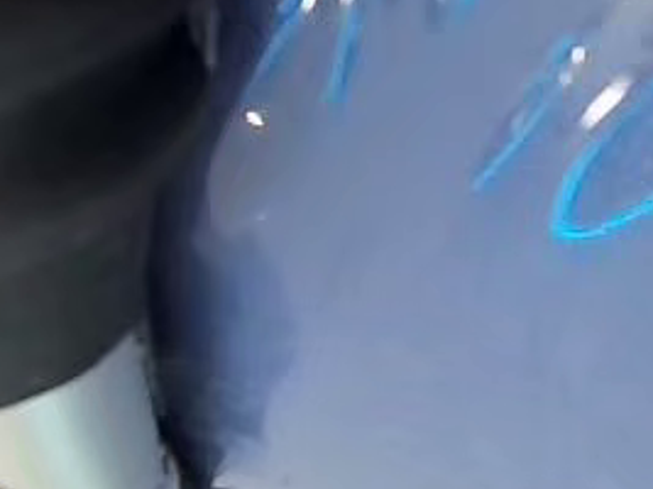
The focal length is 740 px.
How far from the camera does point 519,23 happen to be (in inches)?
6.12

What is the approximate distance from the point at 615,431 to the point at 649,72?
0.090m

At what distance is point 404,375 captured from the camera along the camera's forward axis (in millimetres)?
213

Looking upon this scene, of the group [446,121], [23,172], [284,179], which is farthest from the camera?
[284,179]

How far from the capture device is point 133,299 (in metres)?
0.208

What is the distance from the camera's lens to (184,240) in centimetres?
22.4

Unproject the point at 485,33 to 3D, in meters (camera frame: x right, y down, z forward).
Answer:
(0.034, -0.045, 0.160)

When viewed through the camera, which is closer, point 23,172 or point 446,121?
point 23,172

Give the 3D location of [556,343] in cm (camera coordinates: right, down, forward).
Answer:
(5.7, 2.5, 18.2)

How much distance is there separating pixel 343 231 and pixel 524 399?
0.066m

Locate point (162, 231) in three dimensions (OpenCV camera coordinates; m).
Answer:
(-0.049, -0.004, 0.224)

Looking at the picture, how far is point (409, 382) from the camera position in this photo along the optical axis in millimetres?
214

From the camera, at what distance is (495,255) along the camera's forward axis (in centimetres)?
18.3

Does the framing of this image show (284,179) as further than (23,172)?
Yes

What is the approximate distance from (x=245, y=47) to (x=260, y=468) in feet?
0.481

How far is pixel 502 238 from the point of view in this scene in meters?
0.180

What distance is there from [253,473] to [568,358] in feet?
0.418

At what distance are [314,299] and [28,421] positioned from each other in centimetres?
8.9

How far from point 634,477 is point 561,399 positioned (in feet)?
0.091

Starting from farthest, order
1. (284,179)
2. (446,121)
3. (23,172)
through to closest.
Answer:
(284,179) > (446,121) > (23,172)

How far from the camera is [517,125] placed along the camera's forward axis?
0.167m

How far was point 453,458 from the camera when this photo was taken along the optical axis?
21.3cm
